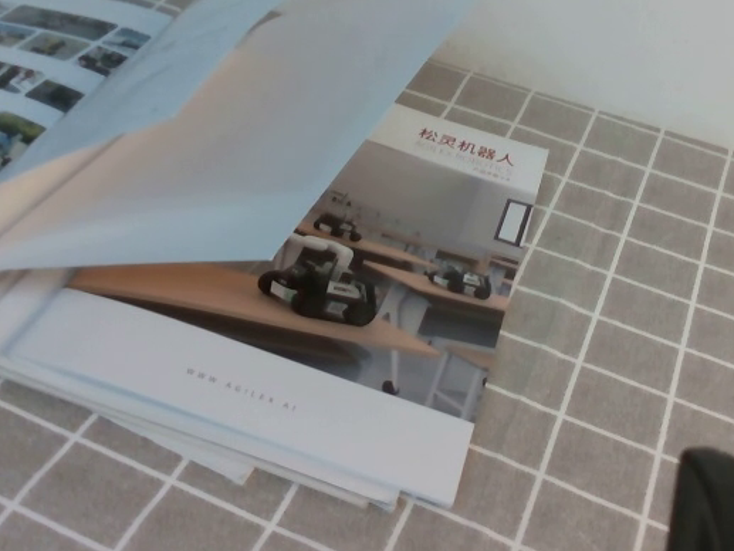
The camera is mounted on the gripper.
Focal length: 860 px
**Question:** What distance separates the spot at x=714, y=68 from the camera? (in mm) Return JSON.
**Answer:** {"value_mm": 573}

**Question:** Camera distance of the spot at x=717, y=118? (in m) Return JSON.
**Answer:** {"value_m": 0.594}

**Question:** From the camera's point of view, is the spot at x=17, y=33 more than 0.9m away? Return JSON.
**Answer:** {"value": false}

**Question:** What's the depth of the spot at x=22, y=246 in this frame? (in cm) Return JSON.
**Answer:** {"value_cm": 45.0}

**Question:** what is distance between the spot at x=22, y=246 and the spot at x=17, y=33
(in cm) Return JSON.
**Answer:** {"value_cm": 22.5}

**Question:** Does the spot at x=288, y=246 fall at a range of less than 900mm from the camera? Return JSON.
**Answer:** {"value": true}

